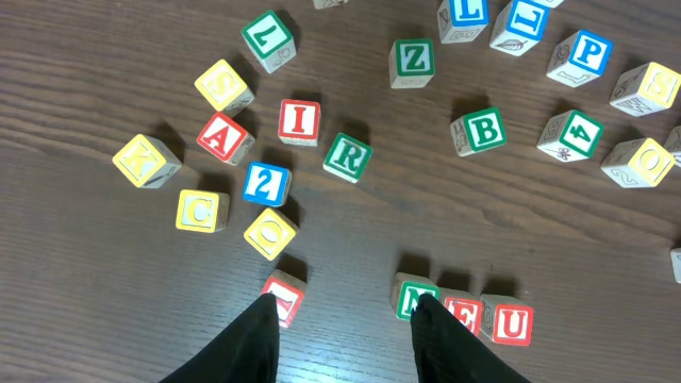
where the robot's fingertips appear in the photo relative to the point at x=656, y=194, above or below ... Below
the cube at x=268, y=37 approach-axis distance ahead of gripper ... 21.9 cm
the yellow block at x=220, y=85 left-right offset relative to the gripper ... Left: 9.3 cm
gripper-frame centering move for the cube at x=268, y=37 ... Left: 5.7 cm; up: 6.2 cm
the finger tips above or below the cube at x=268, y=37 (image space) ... Below
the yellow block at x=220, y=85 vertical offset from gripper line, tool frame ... Up: 2.9 cm
